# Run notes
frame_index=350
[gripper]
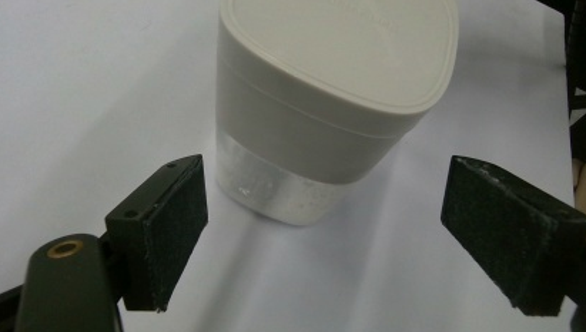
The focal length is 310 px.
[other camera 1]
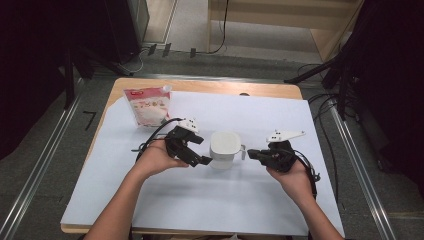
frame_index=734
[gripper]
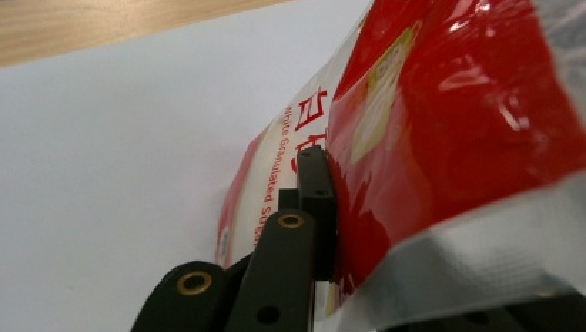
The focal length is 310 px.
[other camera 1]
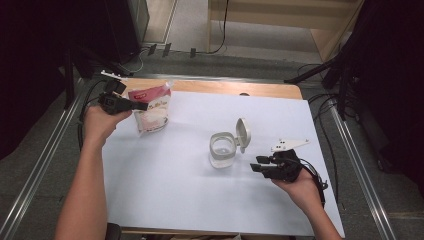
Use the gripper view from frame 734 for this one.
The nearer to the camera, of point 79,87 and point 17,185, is point 17,185.
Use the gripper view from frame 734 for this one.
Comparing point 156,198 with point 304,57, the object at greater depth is point 304,57.
